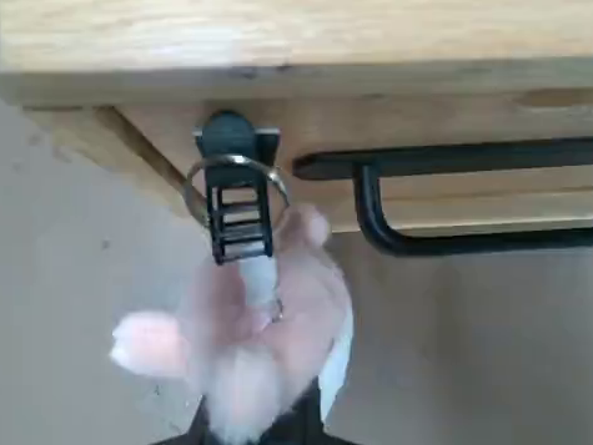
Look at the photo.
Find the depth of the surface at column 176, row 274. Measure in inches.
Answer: around 16 in
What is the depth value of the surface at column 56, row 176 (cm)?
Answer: around 41 cm
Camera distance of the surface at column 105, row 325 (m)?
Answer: around 0.39 m
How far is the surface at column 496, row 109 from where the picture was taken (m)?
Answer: around 0.12 m
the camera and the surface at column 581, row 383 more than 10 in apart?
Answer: yes
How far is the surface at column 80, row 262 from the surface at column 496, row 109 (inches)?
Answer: around 14 in
